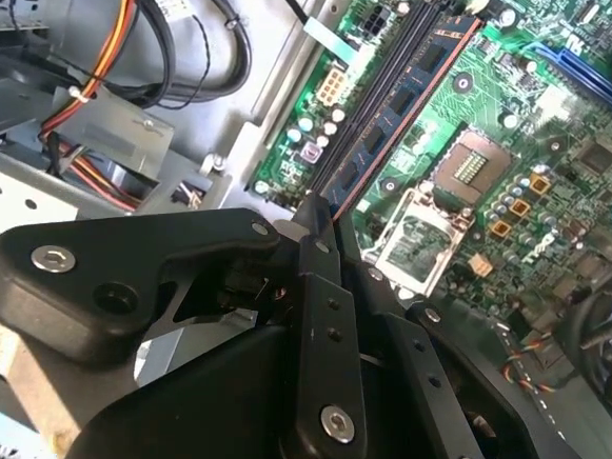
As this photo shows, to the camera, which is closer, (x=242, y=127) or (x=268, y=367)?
(x=268, y=367)

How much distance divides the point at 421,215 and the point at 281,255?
0.609 feet

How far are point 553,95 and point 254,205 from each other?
201 mm

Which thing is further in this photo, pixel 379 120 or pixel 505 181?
pixel 505 181

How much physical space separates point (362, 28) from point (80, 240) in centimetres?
20.3

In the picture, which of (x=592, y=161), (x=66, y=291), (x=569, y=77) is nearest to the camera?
(x=66, y=291)

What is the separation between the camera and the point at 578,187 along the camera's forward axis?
0.274 m

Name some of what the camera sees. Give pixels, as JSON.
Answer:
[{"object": "ram", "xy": [394, 108]}]

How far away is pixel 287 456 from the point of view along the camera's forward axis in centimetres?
6.1

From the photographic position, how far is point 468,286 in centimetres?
31.1

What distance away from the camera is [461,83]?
0.802 feet

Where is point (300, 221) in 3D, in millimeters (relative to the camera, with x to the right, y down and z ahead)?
(-2, -3, 148)

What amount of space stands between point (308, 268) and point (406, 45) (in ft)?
0.576

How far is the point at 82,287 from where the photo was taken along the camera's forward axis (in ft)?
0.217

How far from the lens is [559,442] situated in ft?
0.276

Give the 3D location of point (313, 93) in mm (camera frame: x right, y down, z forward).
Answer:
(4, -81, 248)

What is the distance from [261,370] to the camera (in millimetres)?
75

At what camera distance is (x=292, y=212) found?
29.7 cm
